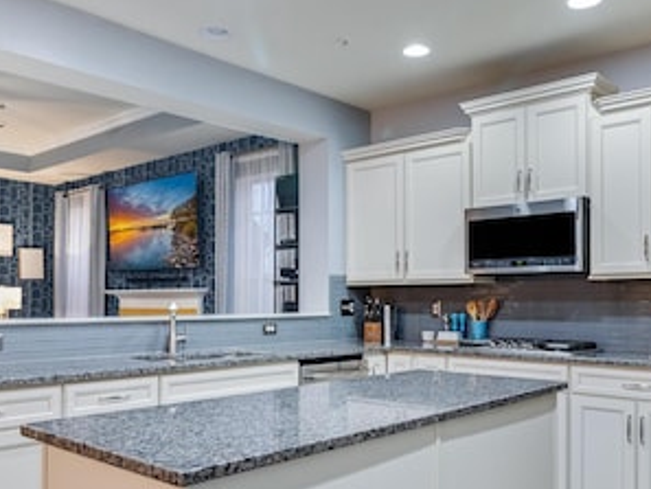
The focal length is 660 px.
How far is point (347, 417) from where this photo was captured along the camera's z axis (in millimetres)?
1697

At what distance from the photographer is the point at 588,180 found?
384 centimetres

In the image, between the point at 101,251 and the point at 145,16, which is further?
the point at 101,251

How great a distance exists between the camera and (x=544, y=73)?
4406mm

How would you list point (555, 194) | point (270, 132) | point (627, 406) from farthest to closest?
point (270, 132) > point (555, 194) > point (627, 406)

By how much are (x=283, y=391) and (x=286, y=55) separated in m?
2.56

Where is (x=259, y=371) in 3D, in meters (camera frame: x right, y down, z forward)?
(-0.37, 0.72, 3.68)

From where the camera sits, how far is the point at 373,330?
5.02 meters

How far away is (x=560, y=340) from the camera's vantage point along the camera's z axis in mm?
4168

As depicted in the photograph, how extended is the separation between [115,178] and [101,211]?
43 cm

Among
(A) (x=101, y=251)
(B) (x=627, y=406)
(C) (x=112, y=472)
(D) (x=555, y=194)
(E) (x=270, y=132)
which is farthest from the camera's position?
(A) (x=101, y=251)

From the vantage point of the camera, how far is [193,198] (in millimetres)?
6729

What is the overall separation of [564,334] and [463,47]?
1.89 m

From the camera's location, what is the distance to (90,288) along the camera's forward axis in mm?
7866

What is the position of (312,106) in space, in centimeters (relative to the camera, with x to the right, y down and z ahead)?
(-9, -98, 491)

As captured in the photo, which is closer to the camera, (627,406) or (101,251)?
(627,406)

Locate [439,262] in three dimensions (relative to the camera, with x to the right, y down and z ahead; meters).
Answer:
(0.78, 0.13, 4.51)

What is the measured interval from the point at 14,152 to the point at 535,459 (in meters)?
7.10

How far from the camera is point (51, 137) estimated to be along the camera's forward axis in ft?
23.1

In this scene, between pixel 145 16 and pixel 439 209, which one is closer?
pixel 145 16

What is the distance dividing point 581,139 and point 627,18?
649 mm

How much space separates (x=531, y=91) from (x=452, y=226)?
0.98m

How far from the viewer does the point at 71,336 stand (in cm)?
353
